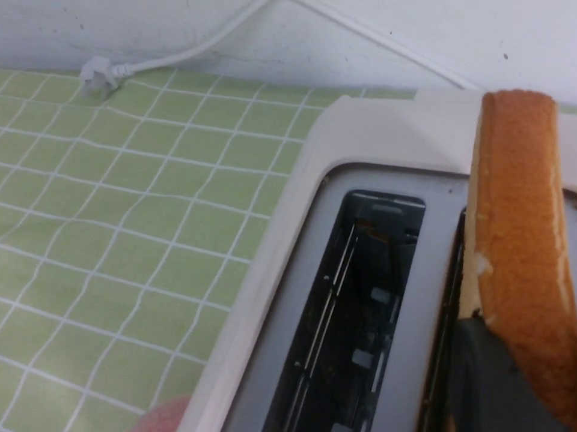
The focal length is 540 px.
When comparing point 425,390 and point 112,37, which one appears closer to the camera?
point 425,390

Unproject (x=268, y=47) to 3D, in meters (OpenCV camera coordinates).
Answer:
(-0.016, -0.142, 0.461)

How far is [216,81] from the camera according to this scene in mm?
546

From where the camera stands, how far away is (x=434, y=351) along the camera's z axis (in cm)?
15.4

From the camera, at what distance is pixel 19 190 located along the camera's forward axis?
522 mm

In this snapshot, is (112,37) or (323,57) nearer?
(323,57)

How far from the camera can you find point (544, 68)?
39.7 cm

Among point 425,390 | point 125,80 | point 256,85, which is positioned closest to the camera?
point 425,390

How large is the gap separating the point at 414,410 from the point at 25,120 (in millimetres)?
568

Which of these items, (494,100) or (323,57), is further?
(323,57)

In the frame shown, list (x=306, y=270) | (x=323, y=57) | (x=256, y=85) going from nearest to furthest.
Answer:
(x=306, y=270) < (x=323, y=57) < (x=256, y=85)

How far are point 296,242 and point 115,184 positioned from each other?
0.35m

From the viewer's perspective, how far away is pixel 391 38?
41.0 centimetres

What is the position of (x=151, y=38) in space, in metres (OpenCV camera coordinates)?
(-0.131, -0.170, 0.532)

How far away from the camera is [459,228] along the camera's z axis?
17.3cm

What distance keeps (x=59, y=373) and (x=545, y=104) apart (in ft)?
1.20

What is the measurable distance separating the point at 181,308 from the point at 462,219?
263 mm

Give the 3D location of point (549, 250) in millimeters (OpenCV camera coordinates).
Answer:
(51, 7, 105)

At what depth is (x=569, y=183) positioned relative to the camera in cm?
16.8

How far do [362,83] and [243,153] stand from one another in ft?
0.38

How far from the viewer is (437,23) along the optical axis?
389 millimetres

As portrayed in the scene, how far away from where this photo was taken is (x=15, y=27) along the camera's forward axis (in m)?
0.61

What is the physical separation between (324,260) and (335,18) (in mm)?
279
